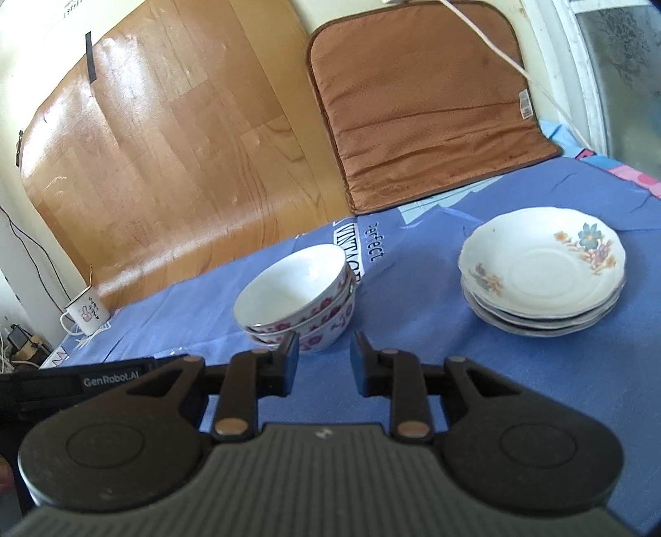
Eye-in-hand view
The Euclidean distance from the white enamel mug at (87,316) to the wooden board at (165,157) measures 381 mm.
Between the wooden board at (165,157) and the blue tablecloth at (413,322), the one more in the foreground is the blue tablecloth.
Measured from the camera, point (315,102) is 447 mm away.
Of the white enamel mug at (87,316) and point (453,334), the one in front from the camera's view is point (453,334).
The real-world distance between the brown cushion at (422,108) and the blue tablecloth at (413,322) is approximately 373 mm.
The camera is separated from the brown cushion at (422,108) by 423 mm.
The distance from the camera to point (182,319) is 381 mm.
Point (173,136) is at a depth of 479 mm.
